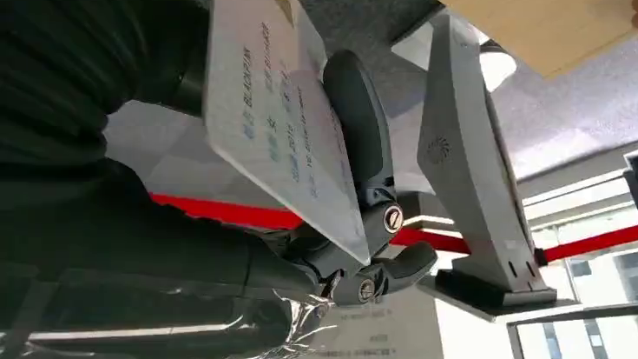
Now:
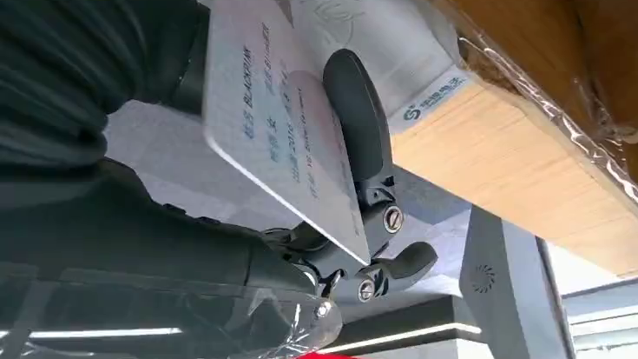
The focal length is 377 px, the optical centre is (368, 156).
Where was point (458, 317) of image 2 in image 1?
[424, 209]
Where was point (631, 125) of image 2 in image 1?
out of view
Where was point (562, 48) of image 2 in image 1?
out of view
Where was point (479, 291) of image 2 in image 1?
[436, 162]
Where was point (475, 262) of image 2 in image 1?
[431, 136]
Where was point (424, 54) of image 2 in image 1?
out of view
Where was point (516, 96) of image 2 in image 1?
out of view
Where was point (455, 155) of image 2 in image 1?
out of view
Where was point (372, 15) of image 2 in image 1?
out of view
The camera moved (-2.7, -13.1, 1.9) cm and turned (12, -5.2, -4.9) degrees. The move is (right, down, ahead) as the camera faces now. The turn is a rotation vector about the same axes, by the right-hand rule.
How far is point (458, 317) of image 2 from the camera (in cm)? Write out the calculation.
Same point in image 1: (424, 209)
Lens distortion: small
With the camera's turn undone = (424, 209) rotated by (-12, 5.2, 4.9) degrees = (455, 302)
Disparity in y = 302 - 317 = -15 px
Pixels from centre = 302 - 156 = 146 px
Depth = (focal length × move down - pixels from centre × move ahead) / disparity = (377 × (-13.1) - 146 × 1.9) / (-15) = (-4938.7 - 277.4) / (-15) = -5216.1 / (-15) = 347.7 cm
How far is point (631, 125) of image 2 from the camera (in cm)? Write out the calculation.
Same point in image 1: out of view, so can't triangulate
Depth by eye ≈ 7.5 cm
